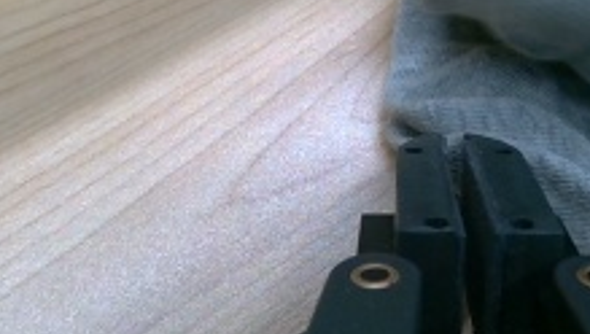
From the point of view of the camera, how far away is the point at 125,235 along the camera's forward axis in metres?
0.11

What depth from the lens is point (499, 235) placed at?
0.200 feet

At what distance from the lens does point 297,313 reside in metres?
0.10

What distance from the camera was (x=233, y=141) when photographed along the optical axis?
0.12 metres

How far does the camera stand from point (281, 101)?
0.411 feet

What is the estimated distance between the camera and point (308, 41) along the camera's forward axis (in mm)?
134

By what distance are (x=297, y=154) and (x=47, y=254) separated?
0.155 feet

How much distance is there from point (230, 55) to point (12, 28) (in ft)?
0.15

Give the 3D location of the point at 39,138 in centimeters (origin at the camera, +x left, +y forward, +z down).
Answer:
(4.8, 12.2, -0.6)

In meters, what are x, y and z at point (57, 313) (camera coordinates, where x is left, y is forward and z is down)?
(0.038, 0.105, 0.024)

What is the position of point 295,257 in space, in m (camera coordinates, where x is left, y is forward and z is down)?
(0.000, 0.108, 0.016)

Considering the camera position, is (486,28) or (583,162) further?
(486,28)

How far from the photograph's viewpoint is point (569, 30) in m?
0.10

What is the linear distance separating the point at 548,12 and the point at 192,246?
0.08m

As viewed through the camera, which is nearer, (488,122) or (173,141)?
(488,122)

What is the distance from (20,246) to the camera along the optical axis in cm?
11.1

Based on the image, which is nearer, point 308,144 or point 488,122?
point 488,122

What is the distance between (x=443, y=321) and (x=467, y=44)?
0.233ft

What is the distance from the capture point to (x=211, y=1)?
140 mm

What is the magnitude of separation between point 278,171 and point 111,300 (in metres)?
0.04

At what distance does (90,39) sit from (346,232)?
7.1 cm
